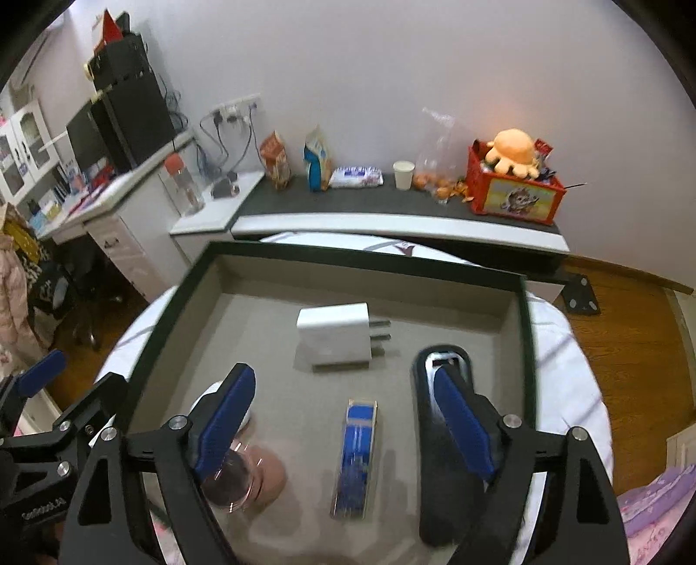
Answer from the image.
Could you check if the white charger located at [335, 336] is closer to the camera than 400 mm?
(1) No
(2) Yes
(2) Yes
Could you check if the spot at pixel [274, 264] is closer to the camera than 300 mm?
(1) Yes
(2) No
(1) Yes
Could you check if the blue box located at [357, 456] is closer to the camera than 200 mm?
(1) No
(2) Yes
(2) Yes
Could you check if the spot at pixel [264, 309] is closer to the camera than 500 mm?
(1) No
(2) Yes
(2) Yes
